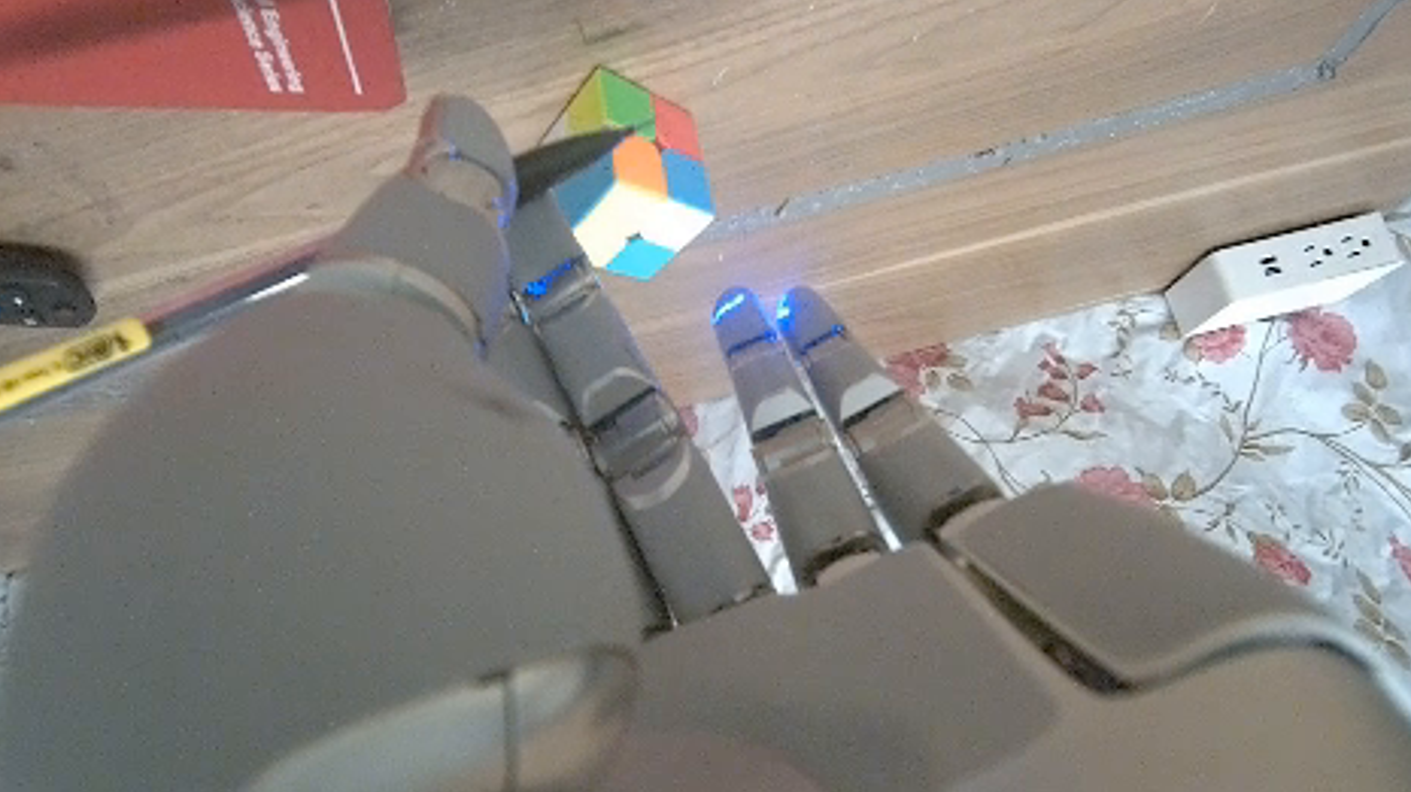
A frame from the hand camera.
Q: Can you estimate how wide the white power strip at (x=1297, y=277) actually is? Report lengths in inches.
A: 2.3
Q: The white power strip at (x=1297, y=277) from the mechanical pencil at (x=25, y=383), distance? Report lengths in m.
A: 0.712
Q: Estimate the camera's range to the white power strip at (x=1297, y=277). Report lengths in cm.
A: 53.0
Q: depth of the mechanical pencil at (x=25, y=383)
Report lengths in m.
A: 0.117
